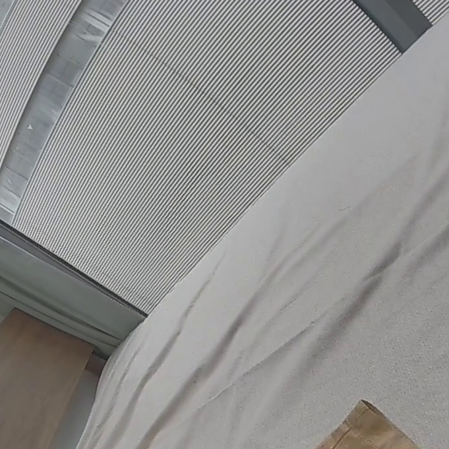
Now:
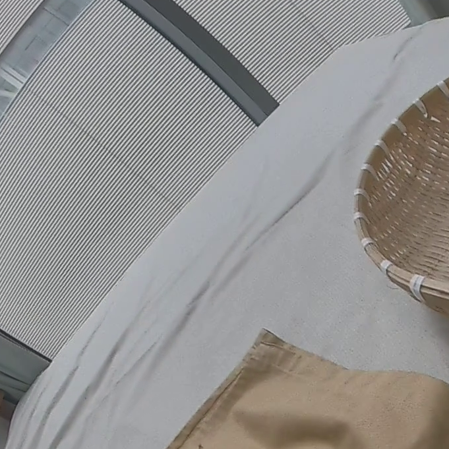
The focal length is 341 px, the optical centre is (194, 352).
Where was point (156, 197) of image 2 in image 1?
[278, 132]
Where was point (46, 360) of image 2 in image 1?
[141, 314]
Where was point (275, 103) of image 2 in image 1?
[428, 23]
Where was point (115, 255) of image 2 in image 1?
[226, 200]
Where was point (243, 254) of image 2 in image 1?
out of view
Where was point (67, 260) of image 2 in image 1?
[170, 205]
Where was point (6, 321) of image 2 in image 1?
[99, 271]
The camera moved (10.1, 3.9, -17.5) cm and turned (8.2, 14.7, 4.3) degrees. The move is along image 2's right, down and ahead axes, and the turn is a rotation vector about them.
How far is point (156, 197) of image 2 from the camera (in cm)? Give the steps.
Match in image 1: (278, 132)
Lens distortion: too large to triangulate
Depth ≈ 121.9 cm
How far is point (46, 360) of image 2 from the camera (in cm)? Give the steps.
Match in image 1: (141, 314)
Lens distortion: too large to triangulate
Depth ≈ 145.6 cm
